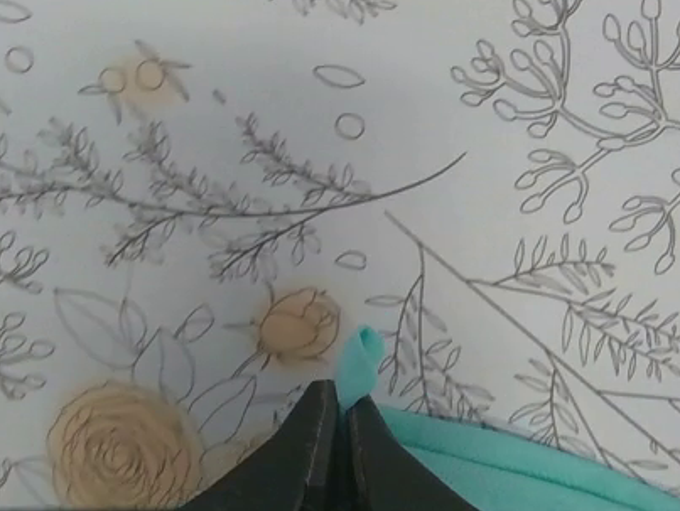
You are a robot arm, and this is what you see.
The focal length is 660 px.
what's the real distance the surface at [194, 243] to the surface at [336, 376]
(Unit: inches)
Around 2 inches.
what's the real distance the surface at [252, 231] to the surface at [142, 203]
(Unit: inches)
Around 1 inch.
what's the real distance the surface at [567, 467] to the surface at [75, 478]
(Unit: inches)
Around 5 inches.
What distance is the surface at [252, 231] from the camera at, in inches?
Around 6 inches.
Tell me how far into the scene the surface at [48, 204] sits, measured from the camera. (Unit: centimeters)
Around 16 centimeters.
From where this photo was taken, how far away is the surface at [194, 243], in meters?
Around 0.16 meters.
